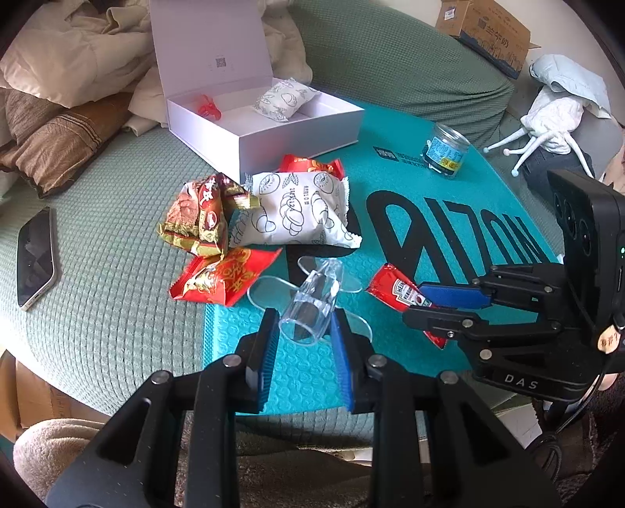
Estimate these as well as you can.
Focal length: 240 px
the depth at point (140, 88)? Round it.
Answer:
0.27 meters.
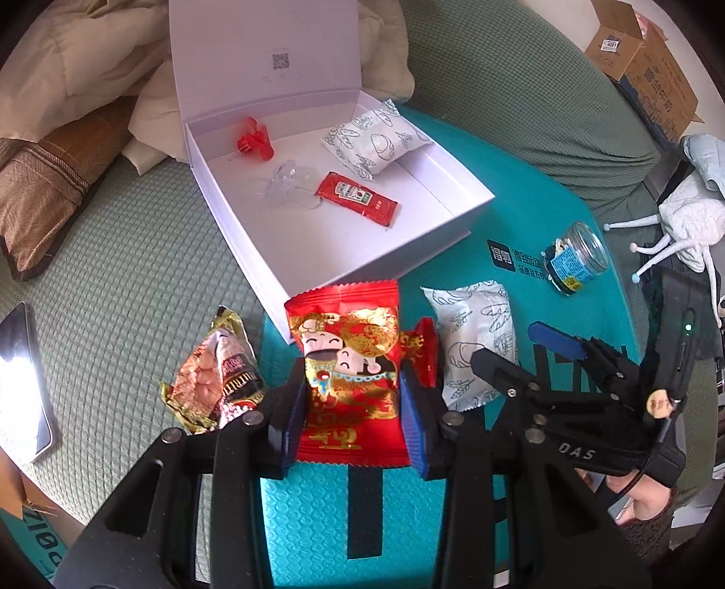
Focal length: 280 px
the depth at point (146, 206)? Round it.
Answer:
0.21 meters.
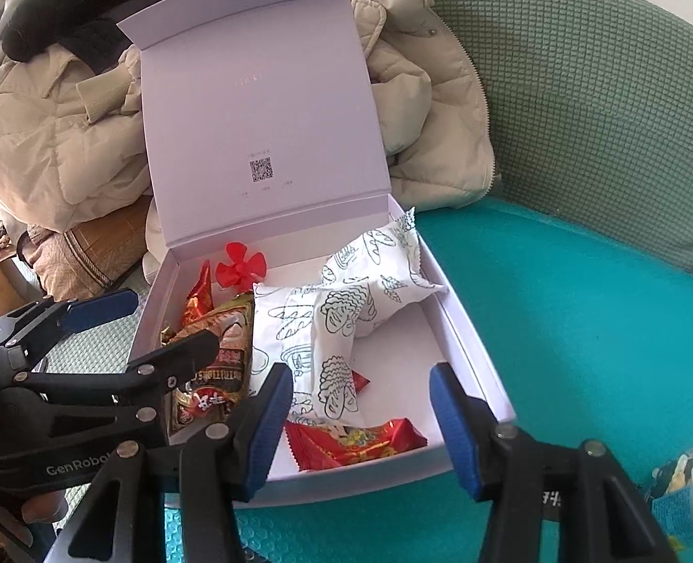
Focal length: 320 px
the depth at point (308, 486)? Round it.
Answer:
0.13 meters.
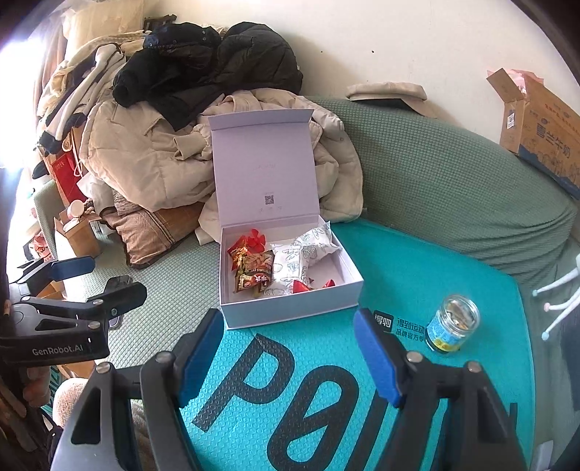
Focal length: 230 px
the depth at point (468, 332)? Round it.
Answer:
0.23 meters.
